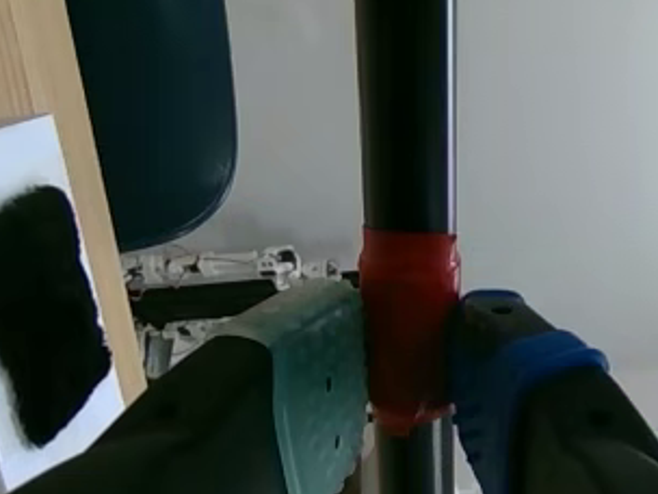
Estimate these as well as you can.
Q: How far away does point (120, 250) sit from the point where this was shot in m? Number only.
A: 0.69
Q: Pick the nearer of point (529, 16) and point (174, 211).
A: point (174, 211)
Q: What's the depth to point (602, 235) in m? Number only.
A: 2.00
Q: Say which is more distant from the camera: point (327, 139) or point (104, 174).
A: point (327, 139)
Q: Point (654, 254) is how far from the camera in m? Number only.
A: 2.05
